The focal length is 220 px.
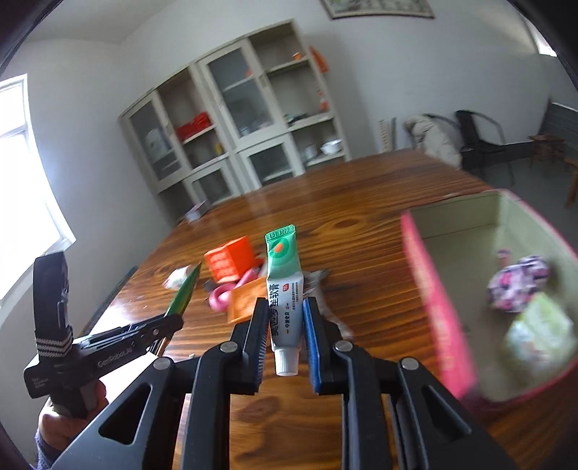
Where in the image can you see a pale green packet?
(540, 334)

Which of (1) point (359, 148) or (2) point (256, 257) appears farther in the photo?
(1) point (359, 148)

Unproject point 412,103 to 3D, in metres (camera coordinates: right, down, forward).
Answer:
(1.190, -1.332, 1.489)

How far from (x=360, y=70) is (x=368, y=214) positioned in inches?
73.87

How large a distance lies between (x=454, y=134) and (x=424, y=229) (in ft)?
7.440

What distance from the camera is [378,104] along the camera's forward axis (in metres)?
1.559

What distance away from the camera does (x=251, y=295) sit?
225mm

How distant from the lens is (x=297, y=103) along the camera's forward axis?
1.606 meters

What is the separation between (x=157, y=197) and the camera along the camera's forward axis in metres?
1.767

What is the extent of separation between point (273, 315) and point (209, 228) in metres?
0.577

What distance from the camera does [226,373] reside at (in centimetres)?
6.7

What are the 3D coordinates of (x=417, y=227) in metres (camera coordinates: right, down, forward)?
(0.175, -0.026, 0.254)

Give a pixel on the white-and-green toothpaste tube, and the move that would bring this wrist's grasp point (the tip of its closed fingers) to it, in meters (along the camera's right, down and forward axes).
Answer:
[284, 289], offset (-0.001, -0.013, -0.006)

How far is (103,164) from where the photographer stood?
1212mm

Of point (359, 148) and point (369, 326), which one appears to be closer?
point (369, 326)

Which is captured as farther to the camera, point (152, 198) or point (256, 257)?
point (152, 198)

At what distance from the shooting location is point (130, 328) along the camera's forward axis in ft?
0.589

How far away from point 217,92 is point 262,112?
1.263ft

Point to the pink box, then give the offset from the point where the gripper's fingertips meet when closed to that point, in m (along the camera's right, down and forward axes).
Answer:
(438, 307), offset (0.114, 0.009, 0.003)

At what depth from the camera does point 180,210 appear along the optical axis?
1936 mm
